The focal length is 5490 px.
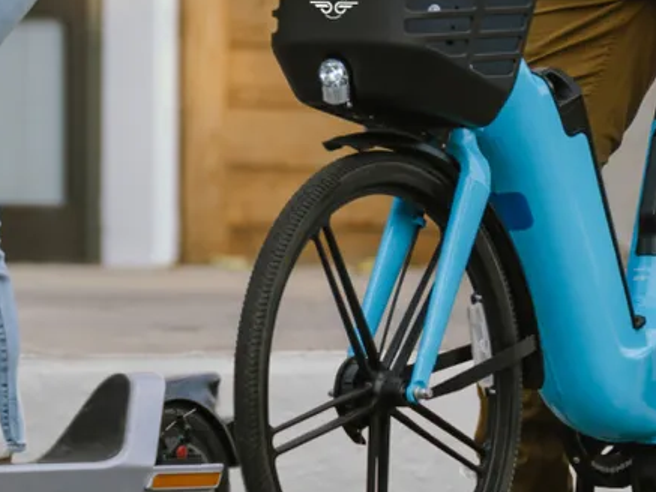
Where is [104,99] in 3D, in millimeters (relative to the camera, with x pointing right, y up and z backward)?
(-721, 472, -17695)

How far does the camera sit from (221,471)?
8.46 m

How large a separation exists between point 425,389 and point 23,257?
10.8m

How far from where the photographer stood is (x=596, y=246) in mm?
7229

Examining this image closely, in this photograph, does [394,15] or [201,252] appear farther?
[201,252]

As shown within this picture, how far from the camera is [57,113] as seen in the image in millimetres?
17726

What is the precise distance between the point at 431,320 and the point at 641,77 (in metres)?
1.13

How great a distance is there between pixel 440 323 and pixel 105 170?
10917 millimetres

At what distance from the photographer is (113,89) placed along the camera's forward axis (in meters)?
17.7

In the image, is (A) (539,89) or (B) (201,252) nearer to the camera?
(A) (539,89)

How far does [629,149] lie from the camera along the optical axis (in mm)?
17503

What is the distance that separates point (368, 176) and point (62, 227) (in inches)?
430

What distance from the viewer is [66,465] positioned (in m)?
7.90

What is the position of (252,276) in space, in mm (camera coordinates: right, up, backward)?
(-90, -37, -6551)

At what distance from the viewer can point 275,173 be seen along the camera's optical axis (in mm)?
17982

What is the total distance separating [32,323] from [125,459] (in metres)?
4.85

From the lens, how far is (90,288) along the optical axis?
49.9 ft

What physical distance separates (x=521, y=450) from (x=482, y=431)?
0.63 meters

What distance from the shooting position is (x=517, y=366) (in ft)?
23.5

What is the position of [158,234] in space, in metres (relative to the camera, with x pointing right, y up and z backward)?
(-0.55, 0.04, -17.73)

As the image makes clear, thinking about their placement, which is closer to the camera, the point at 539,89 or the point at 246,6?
the point at 539,89
